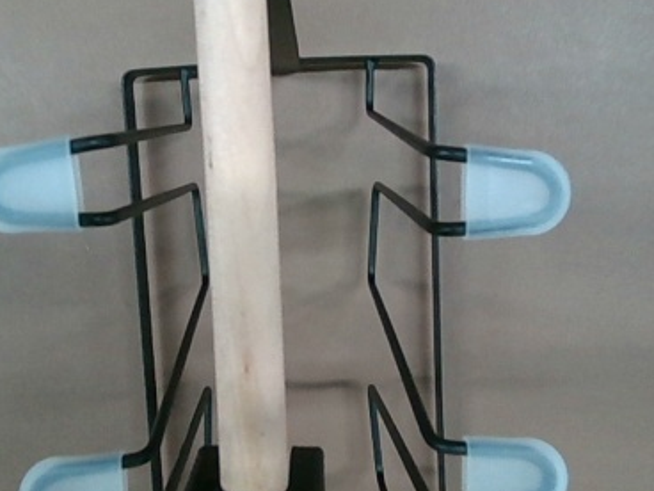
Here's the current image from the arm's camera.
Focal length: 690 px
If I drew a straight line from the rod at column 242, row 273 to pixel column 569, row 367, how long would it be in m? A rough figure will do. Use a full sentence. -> The 3D distance between the rod at column 242, row 273 and pixel column 569, row 367 comes to 0.23 m.
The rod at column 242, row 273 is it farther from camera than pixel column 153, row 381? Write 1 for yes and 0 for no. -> 0
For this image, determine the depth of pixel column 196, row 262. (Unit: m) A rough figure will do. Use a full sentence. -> The range from the camera to pixel column 196, row 262 is 0.31 m.
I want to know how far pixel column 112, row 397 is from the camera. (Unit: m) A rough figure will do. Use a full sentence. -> The camera sees pixel column 112, row 397 at a depth of 0.32 m.
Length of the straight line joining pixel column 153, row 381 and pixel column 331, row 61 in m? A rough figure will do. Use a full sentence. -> The distance from pixel column 153, row 381 to pixel column 331, row 61 is 0.16 m.
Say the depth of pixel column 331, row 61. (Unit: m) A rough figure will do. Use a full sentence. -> As far as I can tell, pixel column 331, row 61 is 0.30 m from the camera.
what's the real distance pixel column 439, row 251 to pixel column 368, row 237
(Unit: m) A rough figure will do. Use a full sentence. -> As the crow flies, pixel column 439, row 251 to pixel column 368, row 237 is 0.03 m.
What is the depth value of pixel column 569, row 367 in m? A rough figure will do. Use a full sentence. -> Along the camera's viewing axis, pixel column 569, row 367 is 0.32 m out.
